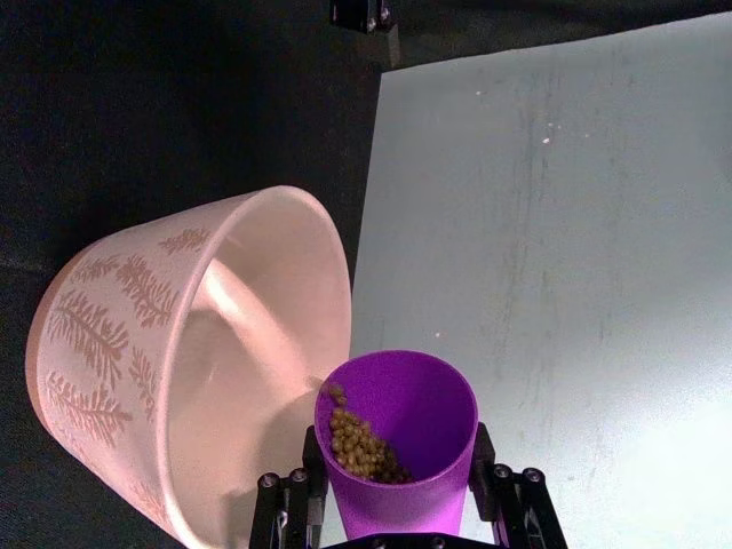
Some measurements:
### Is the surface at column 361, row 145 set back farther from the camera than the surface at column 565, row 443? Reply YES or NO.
NO

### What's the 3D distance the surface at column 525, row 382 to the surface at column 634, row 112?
43.8 cm

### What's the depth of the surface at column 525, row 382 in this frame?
66.1 cm

